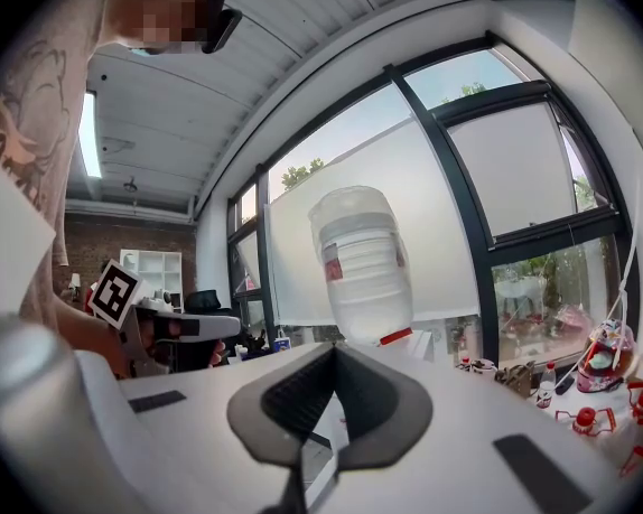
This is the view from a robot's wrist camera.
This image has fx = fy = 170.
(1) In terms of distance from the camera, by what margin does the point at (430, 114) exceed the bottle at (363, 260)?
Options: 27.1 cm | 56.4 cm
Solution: 27.1 cm
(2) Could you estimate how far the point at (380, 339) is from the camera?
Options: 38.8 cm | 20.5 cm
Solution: 38.8 cm
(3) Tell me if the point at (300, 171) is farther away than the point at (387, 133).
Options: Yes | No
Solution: Yes
